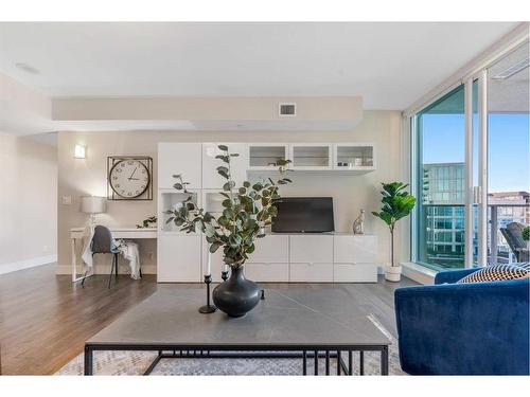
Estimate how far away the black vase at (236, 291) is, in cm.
146.8
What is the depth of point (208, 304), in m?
1.565
